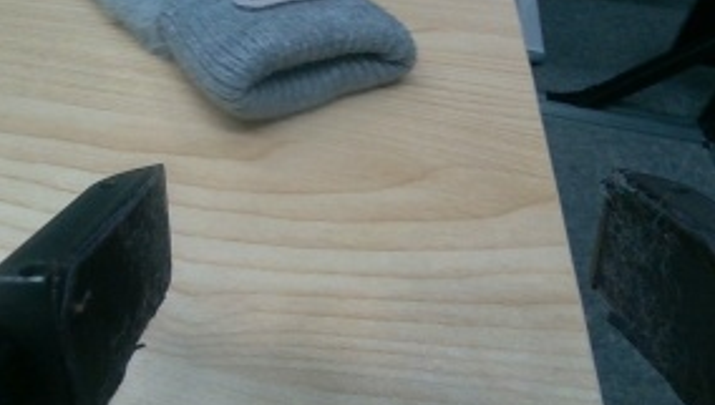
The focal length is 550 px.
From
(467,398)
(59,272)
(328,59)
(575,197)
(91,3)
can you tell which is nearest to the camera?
(59,272)

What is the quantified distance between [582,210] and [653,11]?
3.500 feet

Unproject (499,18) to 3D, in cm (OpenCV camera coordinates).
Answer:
(7.1, -9.3, 27.5)

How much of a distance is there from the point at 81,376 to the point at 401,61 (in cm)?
17.4

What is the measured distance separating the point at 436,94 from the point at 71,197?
0.141 m

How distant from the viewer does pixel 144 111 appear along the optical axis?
0.639 feet

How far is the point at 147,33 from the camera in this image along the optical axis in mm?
211

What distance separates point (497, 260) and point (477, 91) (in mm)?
88

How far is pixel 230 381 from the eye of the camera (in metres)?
0.130

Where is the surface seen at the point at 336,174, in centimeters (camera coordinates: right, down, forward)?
(-0.7, -0.9, 18.4)

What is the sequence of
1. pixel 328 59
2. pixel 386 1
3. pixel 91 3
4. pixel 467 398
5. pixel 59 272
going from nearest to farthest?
pixel 59 272
pixel 467 398
pixel 328 59
pixel 91 3
pixel 386 1

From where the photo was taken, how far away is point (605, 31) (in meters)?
1.619

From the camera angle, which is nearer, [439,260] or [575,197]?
[439,260]

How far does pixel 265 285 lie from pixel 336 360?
2.9cm

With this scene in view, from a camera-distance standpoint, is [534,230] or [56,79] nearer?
[534,230]

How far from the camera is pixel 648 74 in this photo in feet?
4.022

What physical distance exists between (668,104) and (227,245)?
4.822 ft

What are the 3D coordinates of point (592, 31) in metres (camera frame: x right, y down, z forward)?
(0.686, -0.502, 1.609)

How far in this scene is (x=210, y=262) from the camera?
153 millimetres

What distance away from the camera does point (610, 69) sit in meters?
1.462

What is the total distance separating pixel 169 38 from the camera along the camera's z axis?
0.194 meters

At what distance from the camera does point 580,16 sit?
1.674 m

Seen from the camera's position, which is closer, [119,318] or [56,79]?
[119,318]
